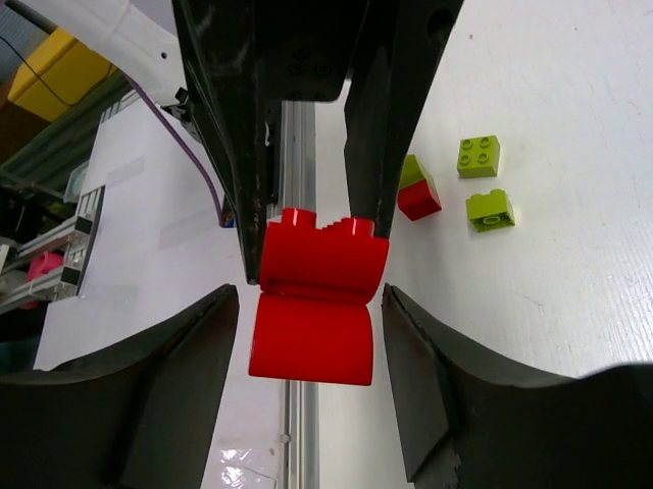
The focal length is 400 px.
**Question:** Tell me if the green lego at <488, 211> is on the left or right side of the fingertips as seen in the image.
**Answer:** right

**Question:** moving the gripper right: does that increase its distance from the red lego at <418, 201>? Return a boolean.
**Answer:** false

